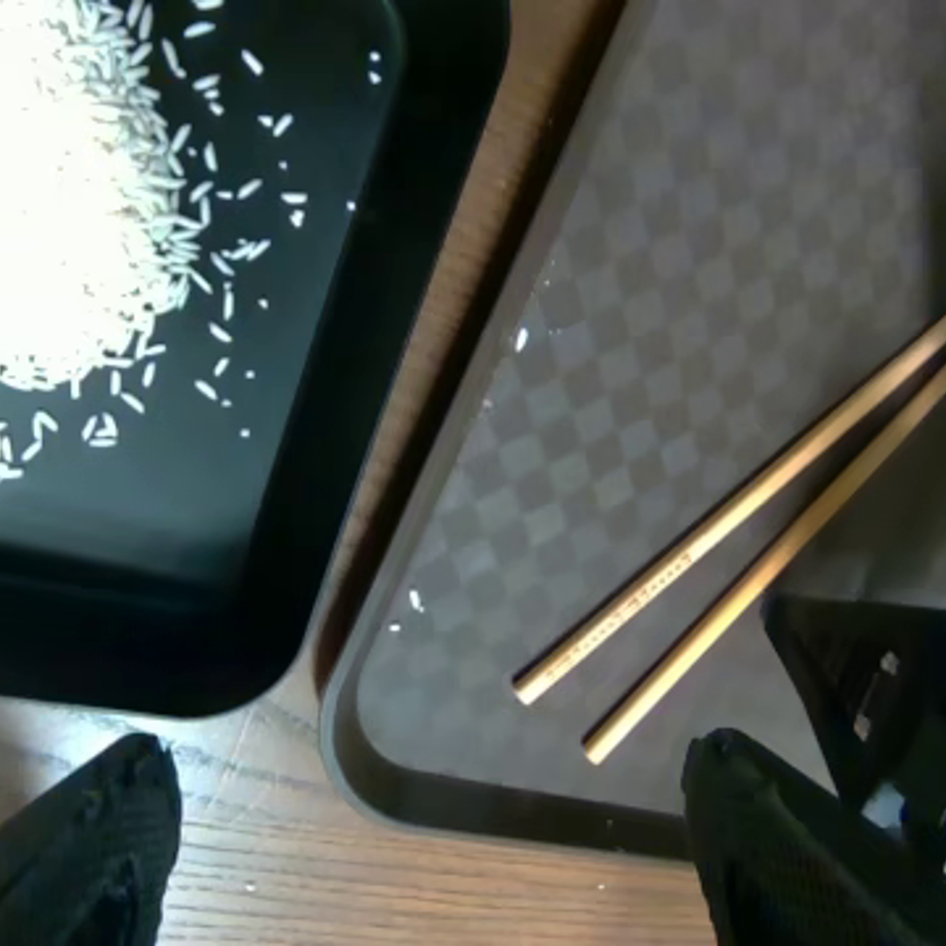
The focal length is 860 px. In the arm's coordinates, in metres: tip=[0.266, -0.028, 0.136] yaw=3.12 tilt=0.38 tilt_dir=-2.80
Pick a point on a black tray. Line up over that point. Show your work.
Black tray: pixel (111, 600)
Where the gripper would land: (229, 434)
Offset right in the image ≈ -0.034 m
Offset up in the image ≈ -0.044 m
Image right, in the arm's axes = (cos(yaw), sin(yaw)) = (cos(3.12), sin(3.12)) = (-1.000, 0.022)
Image up, in the arm's axes = (-sin(yaw), cos(yaw)) = (-0.022, -1.000)
Move = offset right × image right + offset up × image up = -0.034 × (-1.000, 0.022) + (-0.044) × (-0.022, -1.000) = (0.035, 0.043) m
Goal = tip + move = (0.266, -0.028) + (0.035, 0.043) = (0.301, 0.015) m
Length of the move = √(0.035² + 0.043²) = 0.055 m
Lined up to begin with (within 0.02 m)? 0.055 ≥ 0.02, so no
